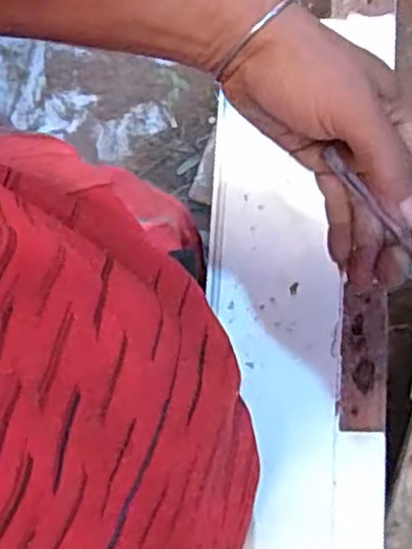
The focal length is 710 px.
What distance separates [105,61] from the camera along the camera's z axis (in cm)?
133.1

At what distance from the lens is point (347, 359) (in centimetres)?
50.0

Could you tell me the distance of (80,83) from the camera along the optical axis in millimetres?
1331

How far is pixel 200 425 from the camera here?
333 millimetres

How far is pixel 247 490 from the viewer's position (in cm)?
38.2

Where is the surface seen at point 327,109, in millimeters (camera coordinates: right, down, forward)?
(55, -75, 311)

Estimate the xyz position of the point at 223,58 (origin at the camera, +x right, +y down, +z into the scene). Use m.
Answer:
(0.008, -0.106, 0.338)

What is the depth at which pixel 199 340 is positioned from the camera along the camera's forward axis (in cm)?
36.2

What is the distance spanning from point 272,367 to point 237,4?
10.14 inches

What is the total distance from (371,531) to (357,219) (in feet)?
0.774

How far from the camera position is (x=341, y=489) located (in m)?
0.496

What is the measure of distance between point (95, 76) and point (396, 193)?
112.2cm

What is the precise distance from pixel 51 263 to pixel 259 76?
5.09 inches

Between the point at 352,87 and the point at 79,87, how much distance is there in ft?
3.637

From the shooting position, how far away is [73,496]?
0.833ft

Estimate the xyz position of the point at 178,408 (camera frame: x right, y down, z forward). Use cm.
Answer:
(-1.1, 5.7, 32.0)

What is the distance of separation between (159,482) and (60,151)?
19.4 centimetres

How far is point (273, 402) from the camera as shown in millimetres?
494
